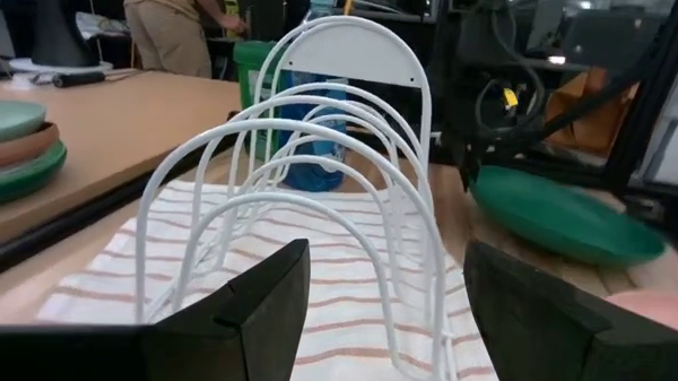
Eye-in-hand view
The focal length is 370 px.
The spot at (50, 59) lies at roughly 2.034 meters from the camera.
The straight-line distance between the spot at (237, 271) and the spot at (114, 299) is 0.105 meters.
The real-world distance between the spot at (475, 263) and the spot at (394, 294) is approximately 0.259 meters.
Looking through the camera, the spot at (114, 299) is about 0.317 meters away.
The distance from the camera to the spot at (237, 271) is 0.360 meters.
